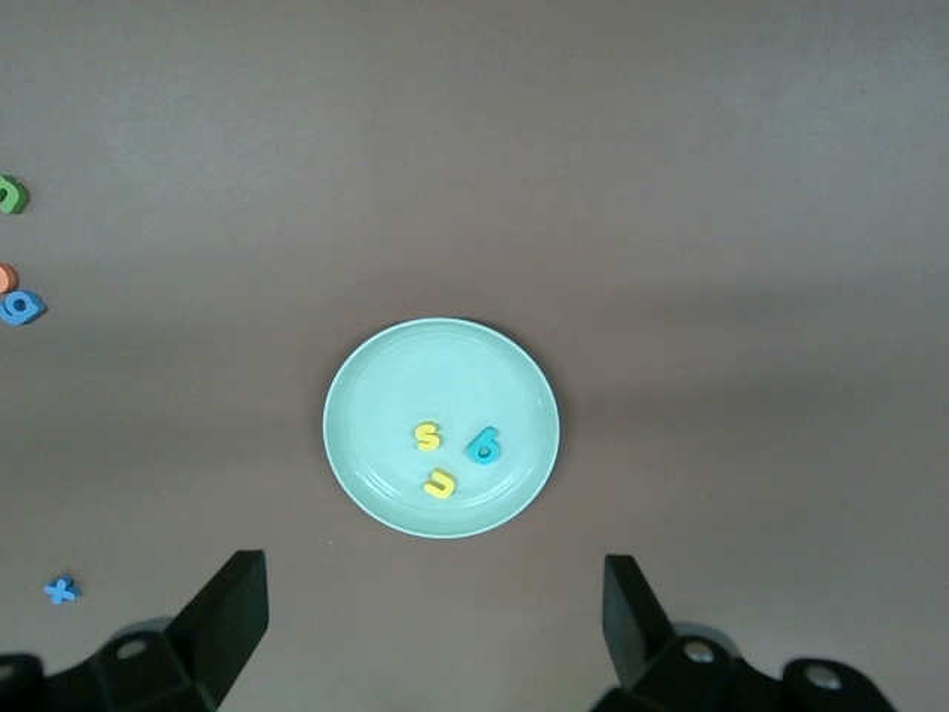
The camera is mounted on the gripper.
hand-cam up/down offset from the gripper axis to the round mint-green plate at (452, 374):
Up 0.8cm
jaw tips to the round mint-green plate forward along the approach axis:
32.6cm
